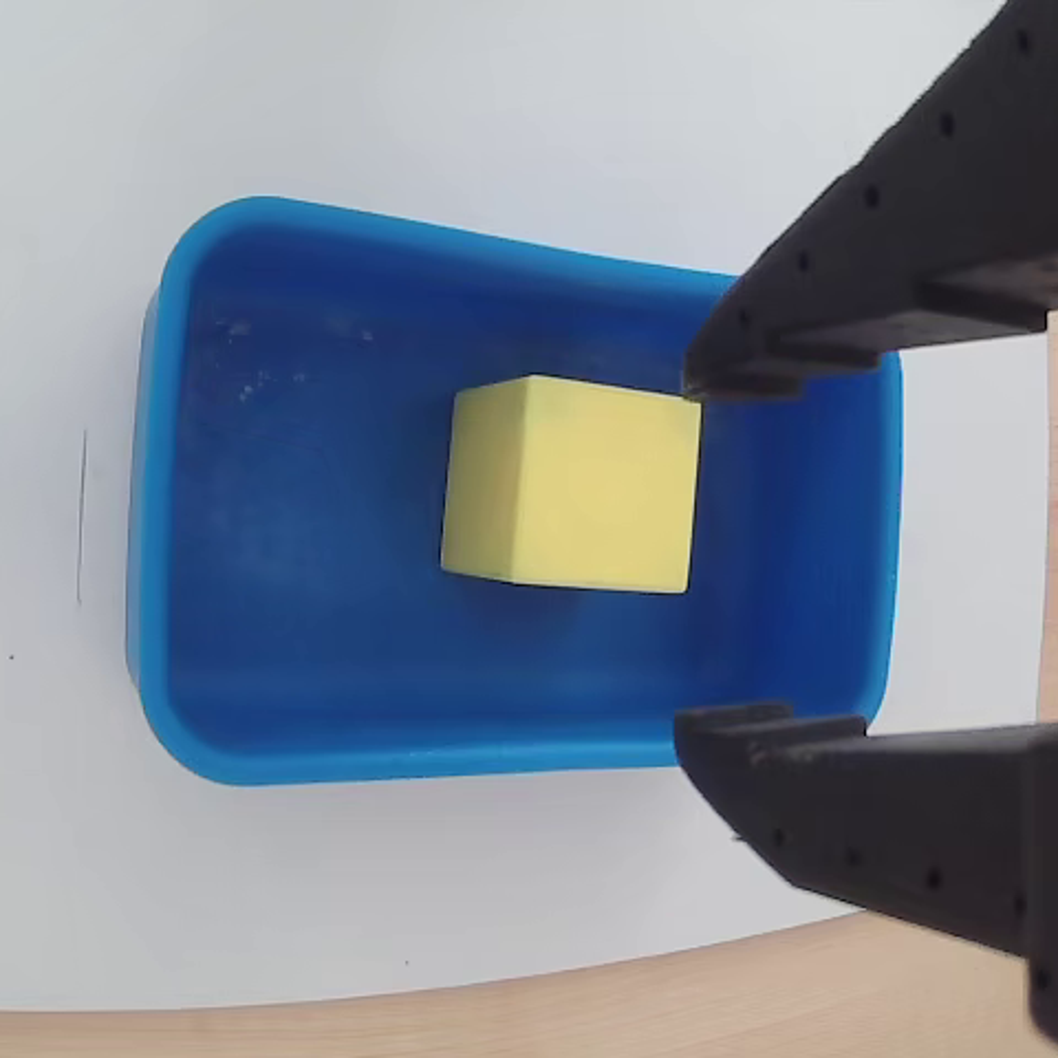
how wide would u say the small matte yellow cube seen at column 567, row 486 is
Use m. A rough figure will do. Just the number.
0.03
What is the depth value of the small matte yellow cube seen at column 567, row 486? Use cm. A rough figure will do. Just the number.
23
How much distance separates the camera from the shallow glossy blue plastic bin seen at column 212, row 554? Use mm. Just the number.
244
